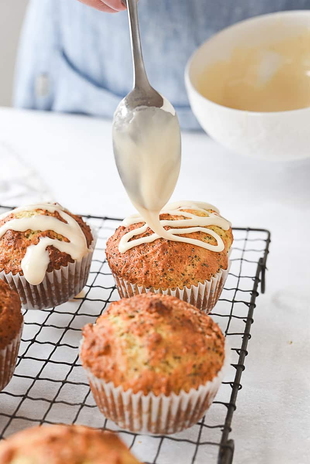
Operator: To grasp the muffin @ x=153, y=363, what opening width is needed? Report lengths in centimeters. Number only.
Robot: 7.3
